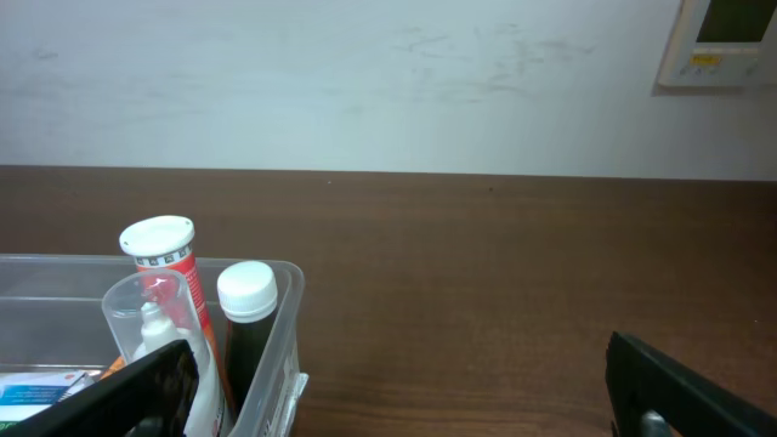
1. Reading the photo left to right like a line of English text, do you come to the white cap at [247, 285] before or after the photo's centre?
before
2. Cropping away the half of the image without the white cap at [247, 285], which half would be kept, left or right?
left
